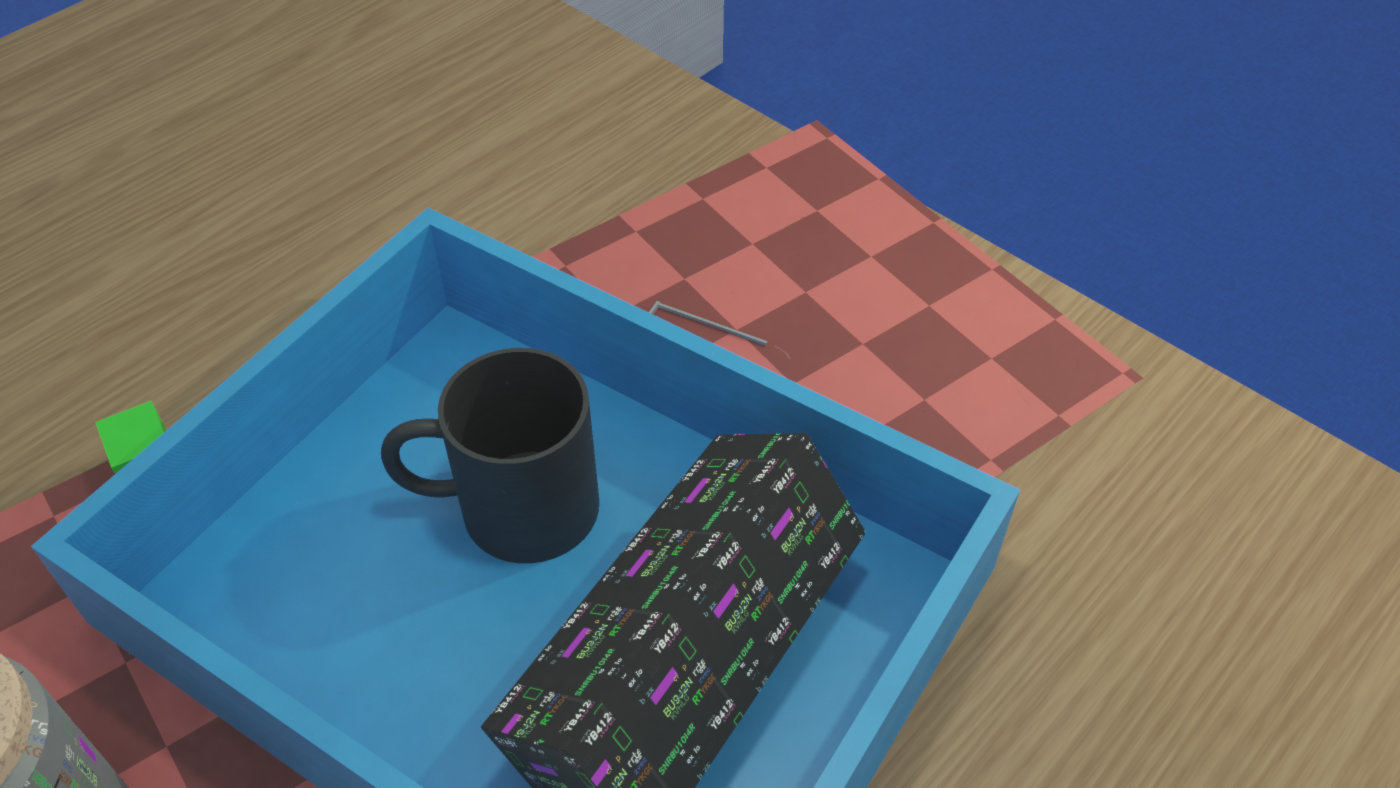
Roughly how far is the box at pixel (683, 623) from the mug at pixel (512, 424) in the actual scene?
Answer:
about 0.199 meters
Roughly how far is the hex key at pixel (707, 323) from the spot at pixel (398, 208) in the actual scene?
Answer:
about 0.249 meters
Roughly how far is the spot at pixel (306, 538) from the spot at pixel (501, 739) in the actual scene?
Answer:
about 0.209 meters
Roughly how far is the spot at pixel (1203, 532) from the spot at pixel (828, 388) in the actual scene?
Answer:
about 0.235 meters
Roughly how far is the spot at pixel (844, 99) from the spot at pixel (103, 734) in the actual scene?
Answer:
about 1.966 meters
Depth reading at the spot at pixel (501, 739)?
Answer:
about 0.576 meters
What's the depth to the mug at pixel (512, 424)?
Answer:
about 0.731 meters
